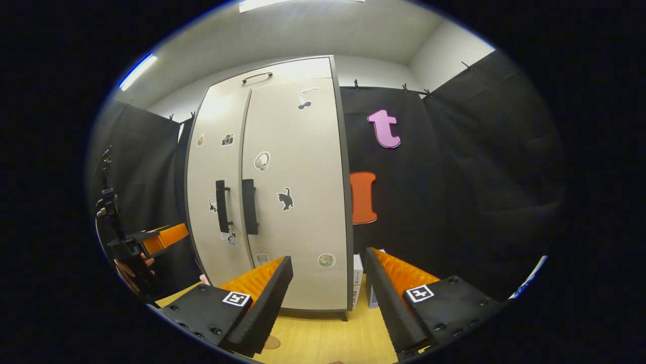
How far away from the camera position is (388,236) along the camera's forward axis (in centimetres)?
84.3

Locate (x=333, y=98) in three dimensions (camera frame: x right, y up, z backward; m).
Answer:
(0.028, 0.285, -0.405)

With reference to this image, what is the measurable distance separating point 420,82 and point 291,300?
1.94 meters

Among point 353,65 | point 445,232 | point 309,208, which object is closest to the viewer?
point 309,208

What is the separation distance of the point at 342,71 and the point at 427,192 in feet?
3.92

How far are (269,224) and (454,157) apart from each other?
1.04 m

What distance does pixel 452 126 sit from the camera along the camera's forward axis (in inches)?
27.97

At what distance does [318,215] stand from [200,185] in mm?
390

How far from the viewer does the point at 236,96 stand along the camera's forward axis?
17.08 inches

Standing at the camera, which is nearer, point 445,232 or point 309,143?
point 309,143

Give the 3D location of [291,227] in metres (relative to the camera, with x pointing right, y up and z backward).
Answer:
(-0.082, -0.121, -0.393)

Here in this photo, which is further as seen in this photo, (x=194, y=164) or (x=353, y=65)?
(x=353, y=65)

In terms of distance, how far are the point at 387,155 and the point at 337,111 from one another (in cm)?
56.1

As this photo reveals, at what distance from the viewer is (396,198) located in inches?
33.36

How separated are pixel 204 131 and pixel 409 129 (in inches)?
42.28

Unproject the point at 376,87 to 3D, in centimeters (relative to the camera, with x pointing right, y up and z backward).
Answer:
(37.2, 77.8, -89.8)

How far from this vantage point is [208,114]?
428 millimetres

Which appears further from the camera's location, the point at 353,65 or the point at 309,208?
the point at 353,65

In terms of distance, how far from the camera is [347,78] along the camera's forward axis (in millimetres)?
972

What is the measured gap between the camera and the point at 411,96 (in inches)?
34.56

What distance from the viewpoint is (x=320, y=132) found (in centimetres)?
40.1

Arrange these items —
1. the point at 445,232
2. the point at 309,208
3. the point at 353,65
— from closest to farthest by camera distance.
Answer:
the point at 309,208 < the point at 445,232 < the point at 353,65

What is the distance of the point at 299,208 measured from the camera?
394 mm
